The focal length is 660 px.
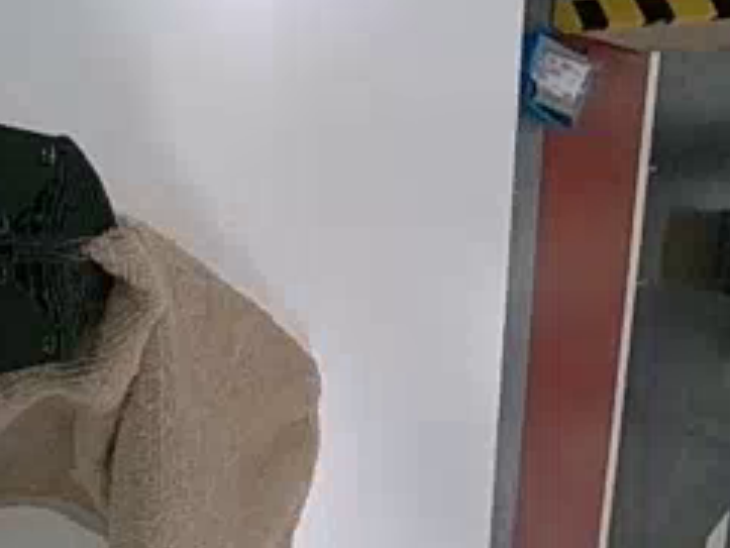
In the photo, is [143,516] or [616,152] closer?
[143,516]

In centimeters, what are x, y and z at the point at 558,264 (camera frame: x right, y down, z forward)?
(69.3, -3.5, 239.4)

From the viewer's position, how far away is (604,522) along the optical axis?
3.161 meters

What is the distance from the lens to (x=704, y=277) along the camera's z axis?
3740 mm

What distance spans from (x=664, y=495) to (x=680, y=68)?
2.328m

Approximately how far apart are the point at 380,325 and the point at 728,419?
4951 millimetres

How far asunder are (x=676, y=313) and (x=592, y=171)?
1394mm

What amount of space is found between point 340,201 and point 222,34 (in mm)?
117

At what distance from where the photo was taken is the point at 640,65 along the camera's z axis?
2655mm

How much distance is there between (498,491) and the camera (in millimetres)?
2328

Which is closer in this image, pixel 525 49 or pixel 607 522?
pixel 525 49

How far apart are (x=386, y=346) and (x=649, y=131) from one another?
9.035 ft

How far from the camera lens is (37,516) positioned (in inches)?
10.82

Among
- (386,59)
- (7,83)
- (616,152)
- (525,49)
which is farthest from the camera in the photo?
(616,152)

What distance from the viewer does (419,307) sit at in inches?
17.80

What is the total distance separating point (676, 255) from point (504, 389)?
162.8 centimetres

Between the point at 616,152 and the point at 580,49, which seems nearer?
the point at 580,49

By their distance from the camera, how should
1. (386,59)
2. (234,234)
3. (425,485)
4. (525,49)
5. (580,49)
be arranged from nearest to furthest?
(234,234) < (386,59) < (425,485) < (525,49) < (580,49)

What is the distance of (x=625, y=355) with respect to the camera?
3.019m

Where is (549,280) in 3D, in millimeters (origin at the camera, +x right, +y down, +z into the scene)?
(650, 19, 2358)

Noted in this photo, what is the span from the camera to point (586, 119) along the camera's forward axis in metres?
2.370

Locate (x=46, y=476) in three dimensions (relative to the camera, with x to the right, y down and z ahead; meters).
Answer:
(-0.129, 0.082, 0.262)

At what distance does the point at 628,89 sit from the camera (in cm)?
260.8
